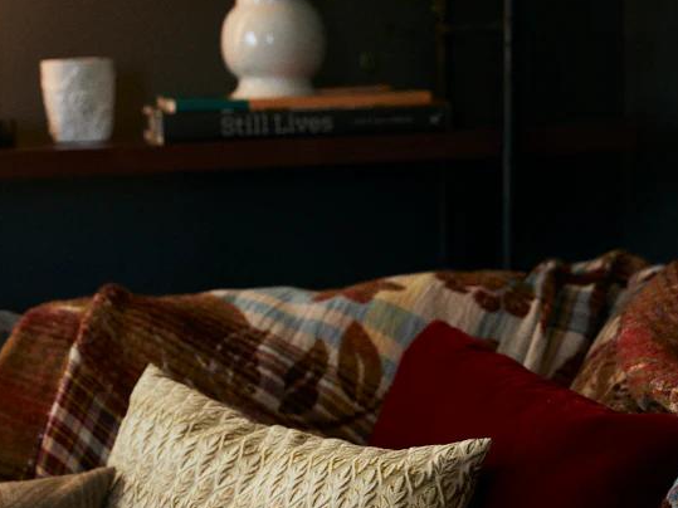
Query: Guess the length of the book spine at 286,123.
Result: 0.35 metres
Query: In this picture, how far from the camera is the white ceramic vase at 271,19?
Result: 2.53 metres
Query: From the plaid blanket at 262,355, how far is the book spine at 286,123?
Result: 0.72 metres
